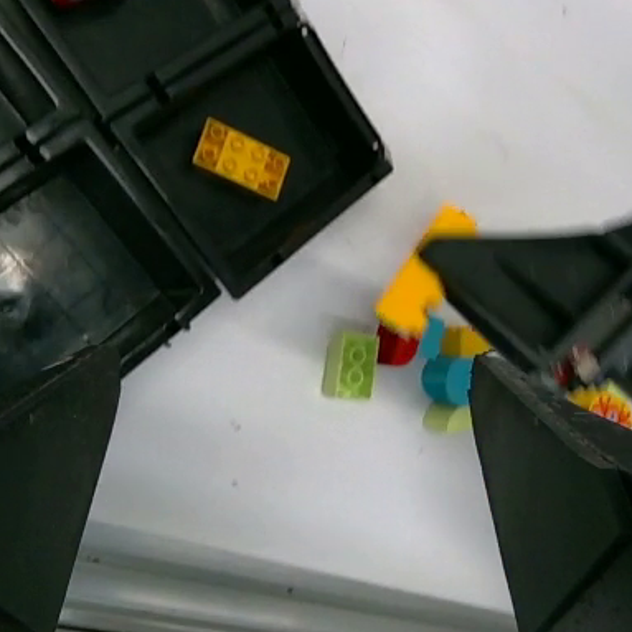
(1) If y counts upward from the bottom of the image, does min(y of the small lime green plastic brick at <352, 350>, y of the yellow lego at <230, 154>) equal the y of the small lime green plastic brick at <352, 350>?
Solution: Yes.
(2) If you flipped this picture across its vertical axis, on which side of the small lime green plastic brick at <352, 350> would the yellow lego at <230, 154> be: left or right?
Solution: Right.
(3) If I tell someone standing where the camera is to look right of the small lime green plastic brick at <352, 350> to find the yellow lego at <230, 154>, is that correct advice?
Solution: No.
